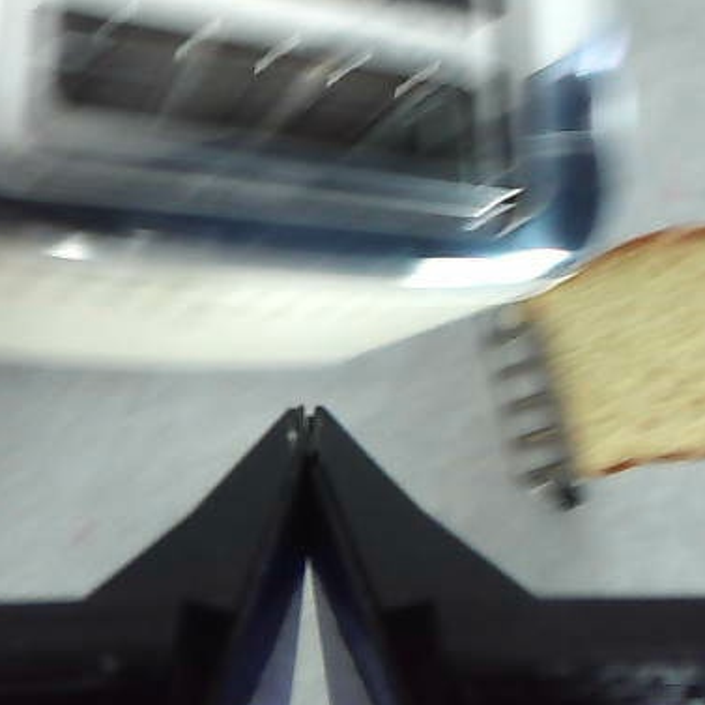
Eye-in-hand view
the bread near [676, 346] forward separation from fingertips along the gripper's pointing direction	25 cm
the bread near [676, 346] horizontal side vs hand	Right
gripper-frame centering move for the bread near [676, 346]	Right 18 cm, then down 11 cm
